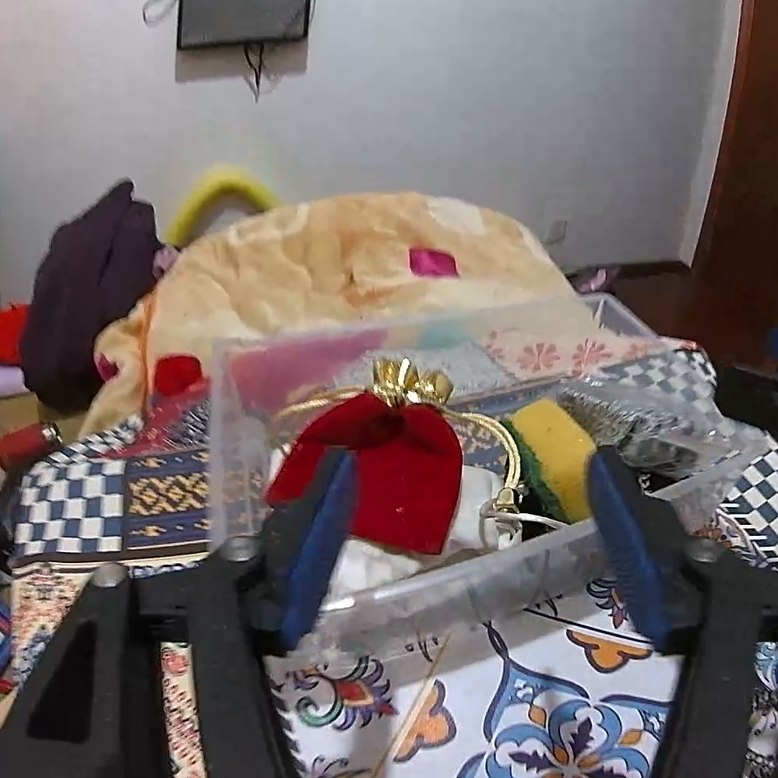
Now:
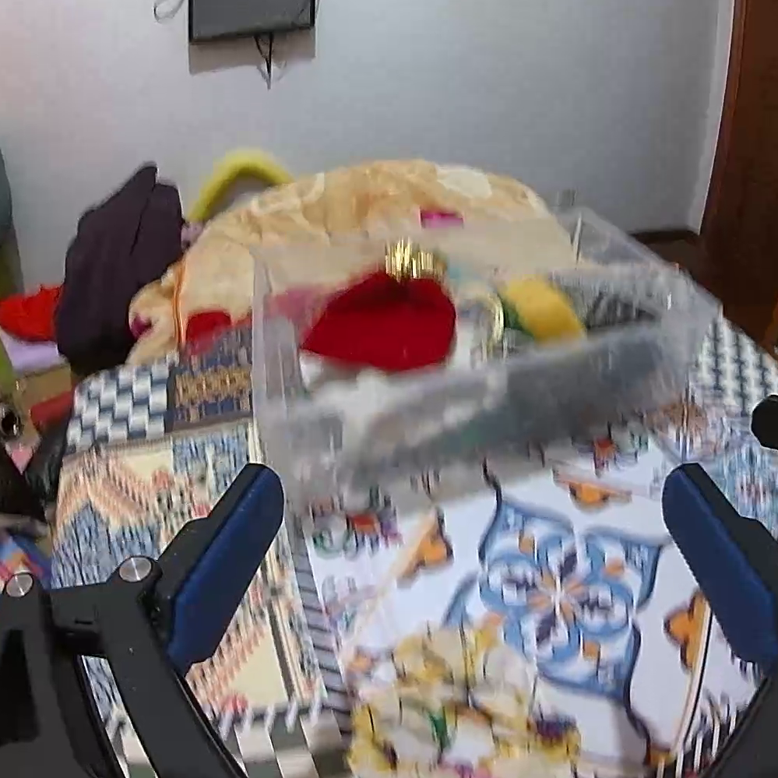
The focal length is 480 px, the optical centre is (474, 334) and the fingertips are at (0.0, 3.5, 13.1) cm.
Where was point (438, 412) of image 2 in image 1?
[437, 576]
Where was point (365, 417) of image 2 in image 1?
[352, 592]
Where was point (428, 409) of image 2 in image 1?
[425, 575]
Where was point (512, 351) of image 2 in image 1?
[529, 508]
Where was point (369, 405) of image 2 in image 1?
[357, 583]
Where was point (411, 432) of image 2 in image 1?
[406, 597]
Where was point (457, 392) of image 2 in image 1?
[460, 556]
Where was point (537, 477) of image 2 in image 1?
[549, 637]
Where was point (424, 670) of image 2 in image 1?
out of view
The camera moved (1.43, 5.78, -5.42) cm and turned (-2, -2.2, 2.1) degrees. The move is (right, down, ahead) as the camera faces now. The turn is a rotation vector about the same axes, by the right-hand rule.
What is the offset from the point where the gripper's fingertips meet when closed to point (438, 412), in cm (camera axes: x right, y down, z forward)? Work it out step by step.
Match in image 1: (437, 576)
Lens distortion: too large to triangulate
Estimated depth: about 21.7 cm
Right of the camera = (x - centre x) * depth / focal length = (438 - 474) * 21.7 / 480 = -1.6 cm
Down from the camera = (y - centre y) * depth / focal length = (412 - 334) * 21.7 / 480 = 3.5 cm
From the fingertips = (right, down, depth) - fingertips = (-1.6, 3.5, 21.7) - (0.0, 3.5, 13.1) = (-1.6, 0.0, 8.6) cm
If I closed now, would that point be between the fingertips? no
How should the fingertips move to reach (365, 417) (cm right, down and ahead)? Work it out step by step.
Match in image 1: (352, 592)
Lens distortion: too large to triangulate
Estimated depth: about 20.0 cm
Right of the camera: about -4.7 cm
Down from the camera: about 3.5 cm
From the fingertips = (right, down, depth) - fingertips = (-4.7, 3.5, 20.0) - (0.0, 3.5, 13.1) = (-4.7, 0.0, 6.9) cm
If I closed now, would that point be between the fingertips? no
